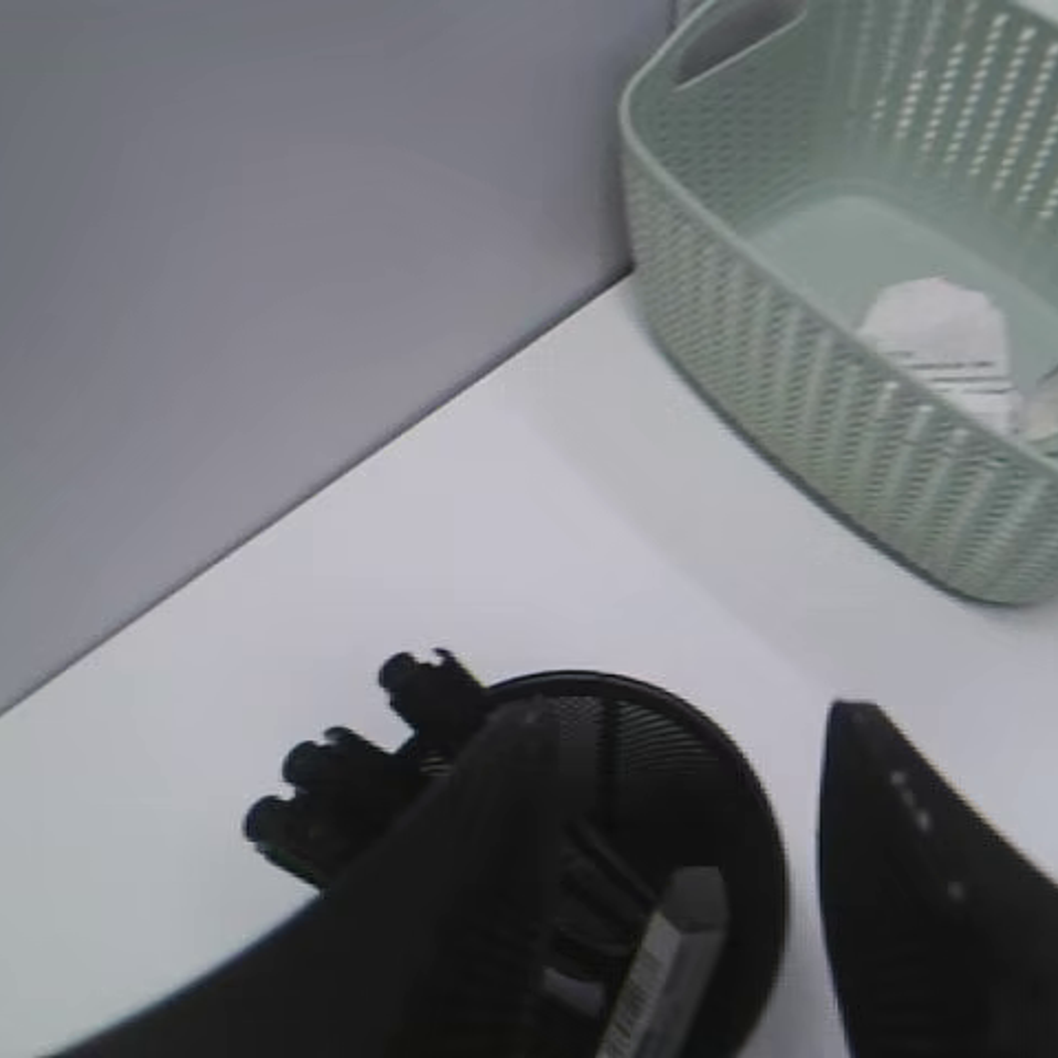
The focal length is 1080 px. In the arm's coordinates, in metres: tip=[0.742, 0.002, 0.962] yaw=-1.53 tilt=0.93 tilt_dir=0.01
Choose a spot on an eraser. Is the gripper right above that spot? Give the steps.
Eraser: pixel (666, 970)
Where the gripper would land: (662, 949)
Offset right in the picture ~ 0.001 m
Offset up in the picture ~ -0.004 m
Picture right, in the arm's axes = (cos(yaw), sin(yaw)) = (cos(-1.53), sin(-1.53)) = (0.041, -0.999)
Picture up, in the arm's axes = (-sin(yaw), cos(yaw)) = (0.999, 0.041)
Move = offset right * picture right + offset up * picture up = 0.001 * (0.041, -0.999) + (-0.004) * (0.999, 0.041) = (-0.004, -0.001) m
Goal = tip + move = (0.742, 0.002) + (-0.004, -0.001) = (0.738, 0.001) m
Length of the move = sqrt((-0.004)**2 + (-0.001)**2) = 0.004 m
Lined up (within 0.02 m)? 0.004 < 0.02, so yes
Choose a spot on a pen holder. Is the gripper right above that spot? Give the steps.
Pen holder: pixel (721, 772)
Where the gripper would land: (662, 949)
Offset right in the picture ~ 0.011 m
Offset up in the picture ~ 0.031 m
Picture right, in the arm's axes = (cos(yaw), sin(yaw)) = (cos(-1.53), sin(-1.53)) = (0.041, -0.999)
Picture up, in the arm's axes = (-sin(yaw), cos(yaw)) = (0.999, 0.041)
Move = offset right * picture right + offset up * picture up = 0.011 * (0.041, -0.999) + 0.031 * (0.999, 0.041) = (0.031, -0.010) m
Goal = tip + move = (0.742, 0.002) + (0.031, -0.010) = (0.773, -0.008) m
Length of the move = sqrt(0.031**2 + (-0.010)**2) = 0.033 m
Lined up (within 0.02 m)? 0.033 >= 0.02, so no
